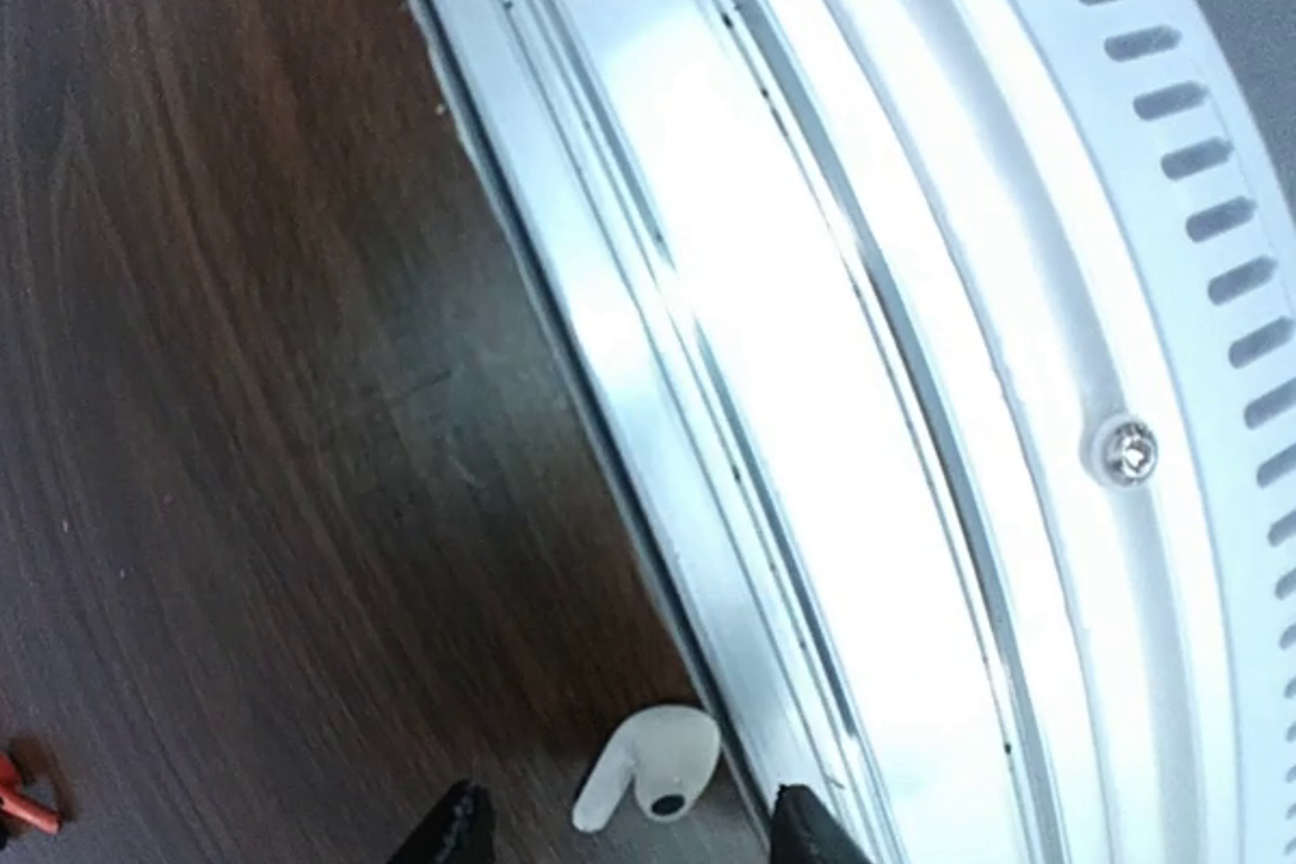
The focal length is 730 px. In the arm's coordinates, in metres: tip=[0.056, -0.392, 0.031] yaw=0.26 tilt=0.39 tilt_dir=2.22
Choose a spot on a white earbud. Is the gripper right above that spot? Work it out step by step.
White earbud: pixel (664, 750)
Going straight down, the gripper lands at: (650, 754)
Gap right in the image: about 0.002 m
Gap up in the image: about 0.000 m
Image right, in the arm's axes = (cos(yaw), sin(yaw)) = (cos(0.26), sin(0.26)) = (0.966, 0.257)
Image up, in the arm's axes = (-sin(yaw), cos(yaw)) = (-0.257, 0.966)
Move = gap right * image right + gap up * image up = 0.002 * (0.966, 0.257) + 0.000 * (-0.257, 0.966) = (0.002, 0.001) m
Target = tip + move = (0.056, -0.392) + (0.002, 0.001) = (0.058, -0.391) m
Distance to move = sqrt(0.002^2 + 0.001^2) = 0.002 m
Lined up (within 0.02 m)? 0.002 < 0.02, so yes
